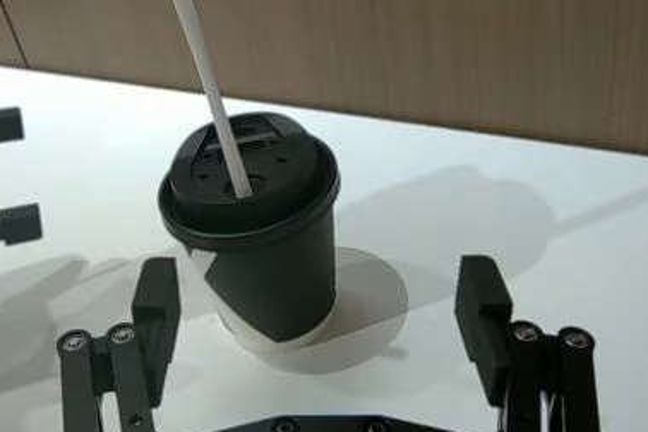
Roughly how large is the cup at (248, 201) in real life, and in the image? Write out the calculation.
Actual size ≈ 12.7 cm
Edges: (248, 114), (248, 348)
Apparent size = 348 - 114 = 234 px
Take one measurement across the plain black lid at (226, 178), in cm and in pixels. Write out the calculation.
Actual size ≈ 8.5 cm
Edges: (160, 200), (326, 147)
Apparent size = √((326 - 160)² + (200 - 147)²) = 174 px
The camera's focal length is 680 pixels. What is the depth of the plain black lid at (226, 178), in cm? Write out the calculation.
Depth = focal length × actual size / apparent size = 680 × 8.5 / 174 = 33.2 cm
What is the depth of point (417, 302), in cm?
37.4
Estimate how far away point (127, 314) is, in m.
0.403
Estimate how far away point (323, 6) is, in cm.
50.9
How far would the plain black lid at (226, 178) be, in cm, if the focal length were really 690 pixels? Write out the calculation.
Depth = focal length × actual size / apparent size = 690 × 8.5 / 174 = 33.7 cm
